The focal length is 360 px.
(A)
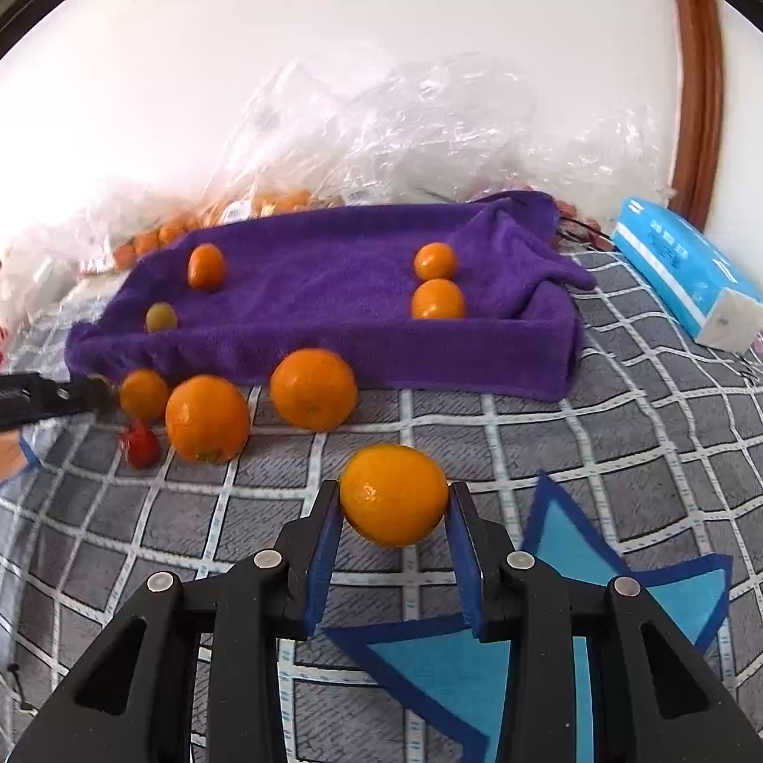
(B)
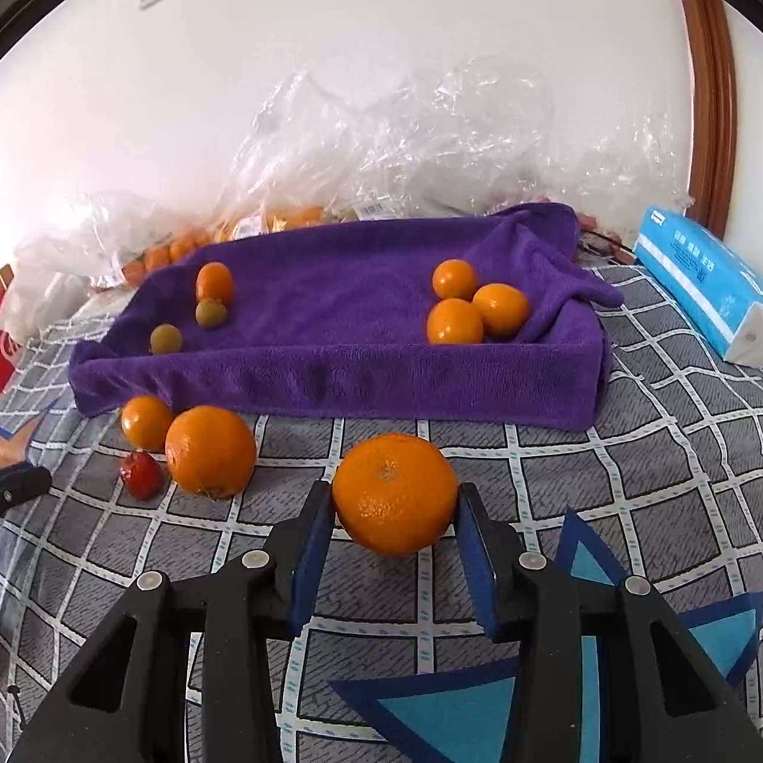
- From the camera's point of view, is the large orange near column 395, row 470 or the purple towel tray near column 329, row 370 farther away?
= purple towel tray
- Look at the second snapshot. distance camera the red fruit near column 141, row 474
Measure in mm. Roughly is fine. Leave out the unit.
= 146
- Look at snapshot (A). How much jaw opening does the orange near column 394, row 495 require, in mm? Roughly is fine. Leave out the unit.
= 33
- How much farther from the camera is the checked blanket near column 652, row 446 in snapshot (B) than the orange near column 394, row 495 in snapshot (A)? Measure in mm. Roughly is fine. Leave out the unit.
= 39
